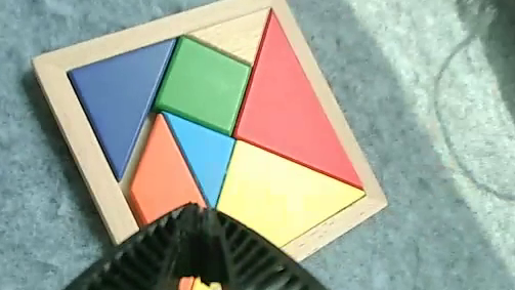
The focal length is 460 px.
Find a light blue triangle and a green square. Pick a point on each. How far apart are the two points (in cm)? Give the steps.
Light blue triangle: pixel (202, 153), depth ≈ 19.2 cm
Green square: pixel (204, 83), depth ≈ 20.1 cm
Difference in the image plane ≈ 3.0 cm
Depth difference = 20.1 − 19.2 = 0.9 cm
Distance = √(difference in the image plane² + depth difference²) = √(3.0² + 0.9²) = 3.1 cm
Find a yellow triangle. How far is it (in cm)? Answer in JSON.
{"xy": [283, 190], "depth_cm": 20.2}
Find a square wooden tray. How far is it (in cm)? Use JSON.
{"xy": [72, 146], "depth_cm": 17.5}
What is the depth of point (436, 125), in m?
0.257
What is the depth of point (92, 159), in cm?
17.7
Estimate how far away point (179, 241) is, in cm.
11.2
